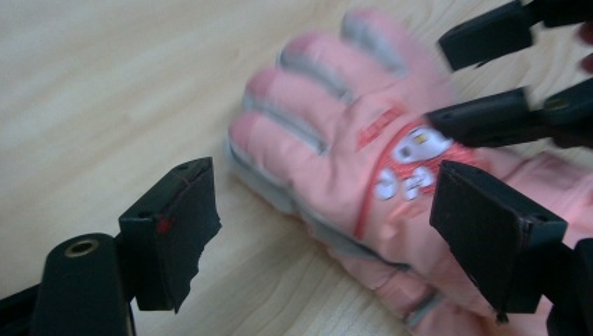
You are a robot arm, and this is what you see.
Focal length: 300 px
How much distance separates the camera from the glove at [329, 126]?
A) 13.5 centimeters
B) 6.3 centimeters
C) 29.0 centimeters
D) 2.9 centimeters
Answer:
A
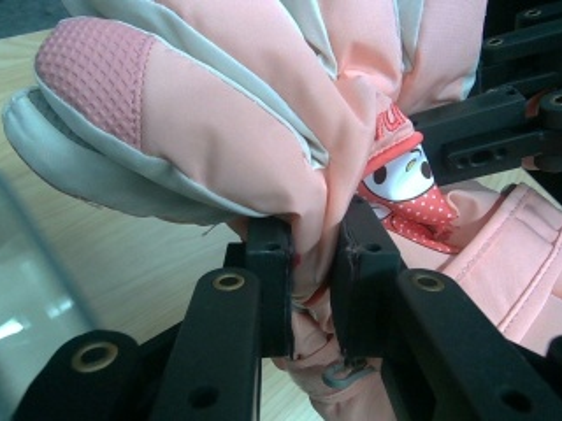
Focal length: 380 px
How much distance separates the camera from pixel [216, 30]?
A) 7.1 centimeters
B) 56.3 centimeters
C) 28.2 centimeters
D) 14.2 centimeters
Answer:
A
